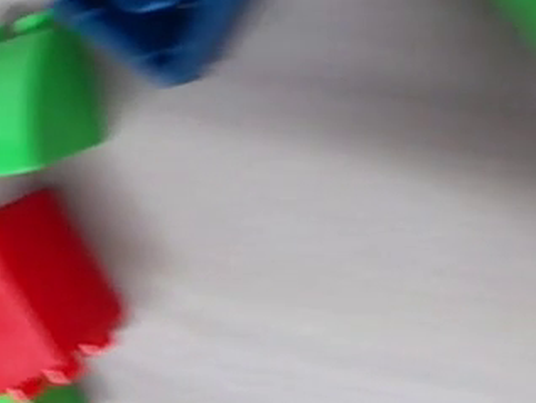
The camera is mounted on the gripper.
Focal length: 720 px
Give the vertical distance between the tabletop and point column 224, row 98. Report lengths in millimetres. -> It's 0 mm up.
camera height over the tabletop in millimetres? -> It's 144 mm up.
